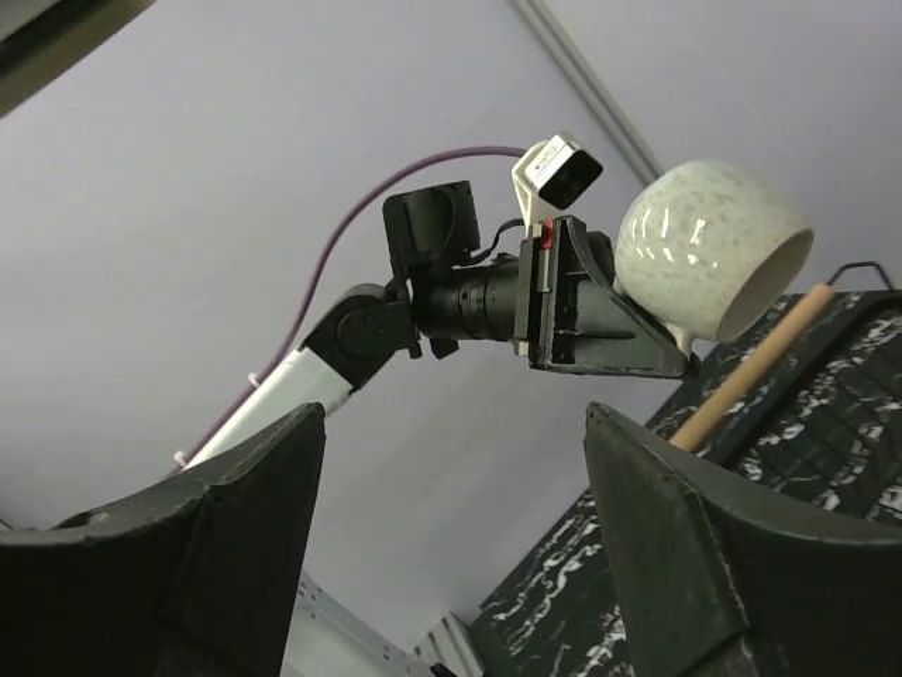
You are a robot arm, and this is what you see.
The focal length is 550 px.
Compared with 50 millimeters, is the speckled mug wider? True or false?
True.
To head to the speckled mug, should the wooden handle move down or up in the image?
Up.
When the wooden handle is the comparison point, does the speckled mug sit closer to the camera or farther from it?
Closer.
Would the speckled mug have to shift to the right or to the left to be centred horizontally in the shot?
Left.
